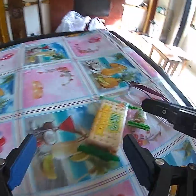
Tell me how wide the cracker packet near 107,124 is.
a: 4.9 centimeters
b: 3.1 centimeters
a
